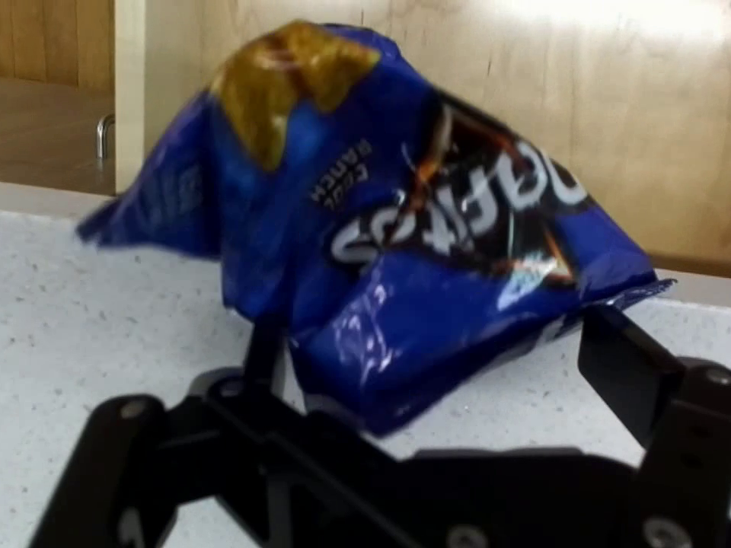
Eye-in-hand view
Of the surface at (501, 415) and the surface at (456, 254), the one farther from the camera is the surface at (501, 415).
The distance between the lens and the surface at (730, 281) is 8.8 in.
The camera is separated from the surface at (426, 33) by 12.0 in.
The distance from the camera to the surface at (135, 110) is 9.1 in.
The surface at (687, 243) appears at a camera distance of 13.8 in.
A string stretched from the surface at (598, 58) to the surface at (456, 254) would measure 9.4 in.
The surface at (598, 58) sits 12.3 in from the camera.
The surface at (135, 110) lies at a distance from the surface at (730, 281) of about 9.8 in.
